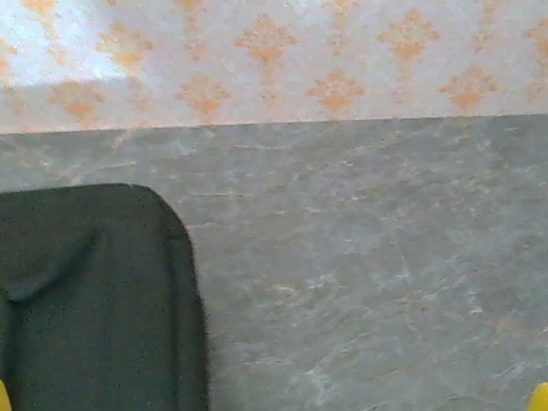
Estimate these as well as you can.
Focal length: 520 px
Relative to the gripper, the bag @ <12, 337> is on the left.
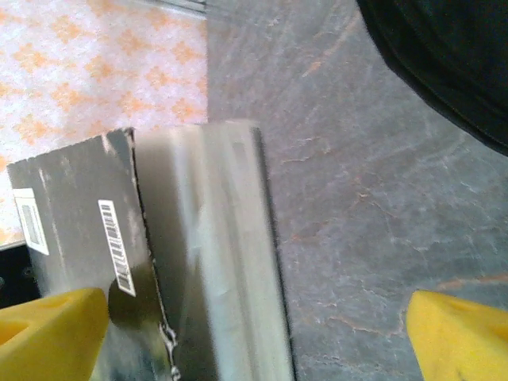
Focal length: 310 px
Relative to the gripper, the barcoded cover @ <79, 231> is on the left.
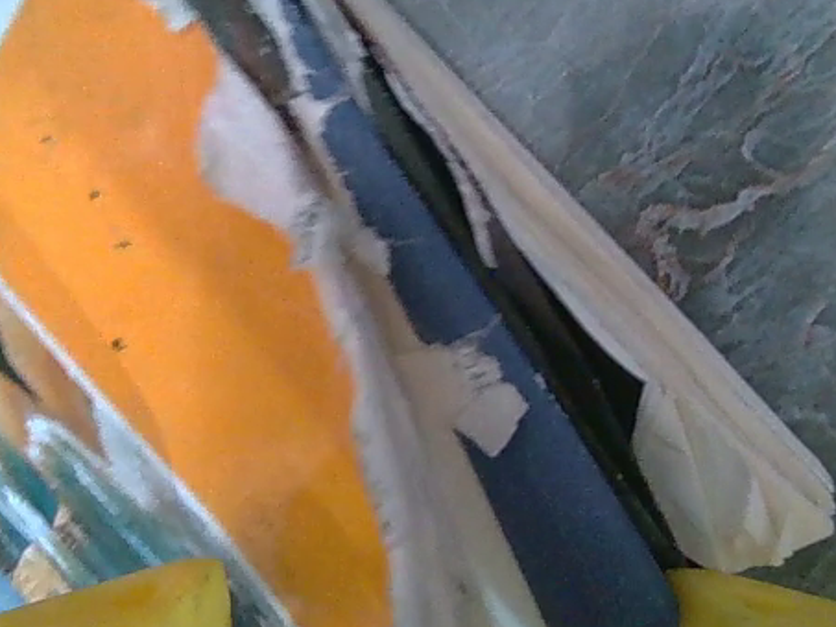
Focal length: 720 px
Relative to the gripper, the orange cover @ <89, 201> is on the left.
